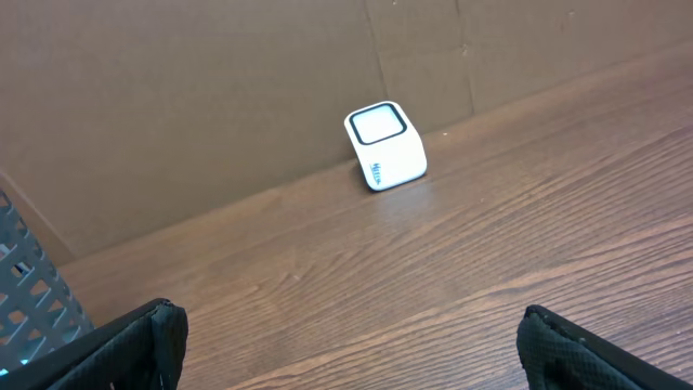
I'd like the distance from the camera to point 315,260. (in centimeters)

41.5

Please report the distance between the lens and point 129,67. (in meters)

0.533

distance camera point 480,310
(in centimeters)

28.9

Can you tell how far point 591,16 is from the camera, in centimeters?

59.6

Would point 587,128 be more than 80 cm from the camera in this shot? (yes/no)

No

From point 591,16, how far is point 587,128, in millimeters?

260

